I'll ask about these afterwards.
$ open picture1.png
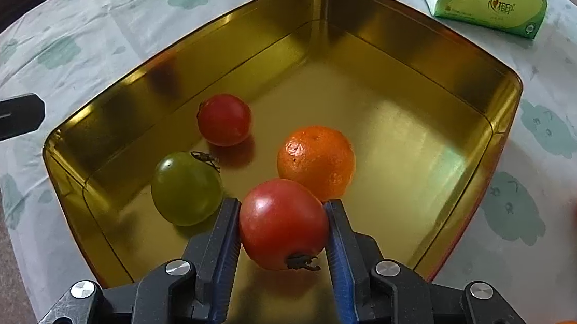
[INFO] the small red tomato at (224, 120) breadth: 3.1 centimeters.
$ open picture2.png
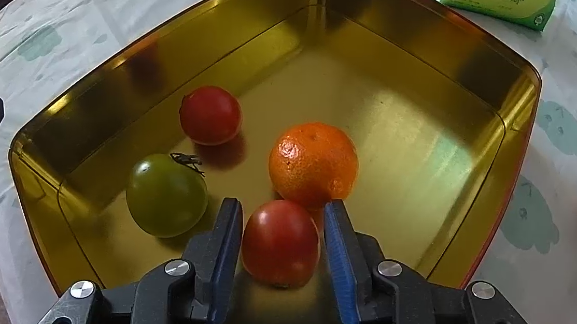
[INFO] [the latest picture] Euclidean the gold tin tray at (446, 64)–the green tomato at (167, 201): 18.6 centimeters.
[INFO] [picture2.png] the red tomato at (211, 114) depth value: 15.2 centimeters.
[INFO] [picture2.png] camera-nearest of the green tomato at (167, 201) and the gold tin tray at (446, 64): The green tomato.
